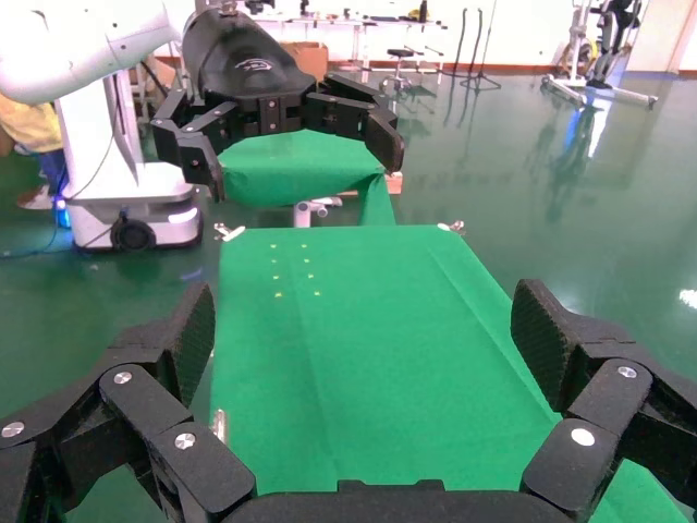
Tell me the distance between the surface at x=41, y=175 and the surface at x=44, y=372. 162.9 centimetres
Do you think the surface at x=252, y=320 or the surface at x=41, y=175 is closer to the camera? the surface at x=252, y=320
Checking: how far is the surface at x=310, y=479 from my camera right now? 58.8 centimetres
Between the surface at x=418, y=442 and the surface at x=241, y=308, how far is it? 39.7 centimetres
